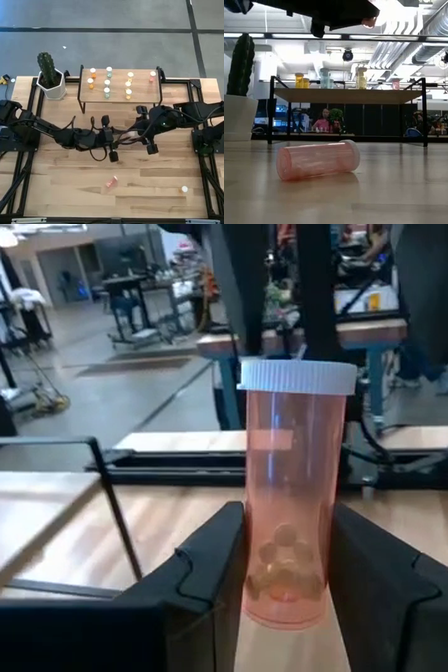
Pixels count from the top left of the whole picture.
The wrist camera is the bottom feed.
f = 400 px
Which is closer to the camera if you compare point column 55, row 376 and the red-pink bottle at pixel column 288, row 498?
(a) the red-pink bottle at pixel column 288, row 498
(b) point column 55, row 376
a
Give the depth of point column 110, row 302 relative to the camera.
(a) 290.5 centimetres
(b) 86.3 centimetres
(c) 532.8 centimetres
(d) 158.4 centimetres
c
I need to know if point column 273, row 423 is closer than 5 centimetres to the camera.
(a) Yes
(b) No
b
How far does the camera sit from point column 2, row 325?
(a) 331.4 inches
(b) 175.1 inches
b
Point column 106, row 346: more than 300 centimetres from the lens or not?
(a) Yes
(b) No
a
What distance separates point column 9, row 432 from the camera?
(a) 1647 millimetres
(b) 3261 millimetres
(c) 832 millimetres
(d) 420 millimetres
b
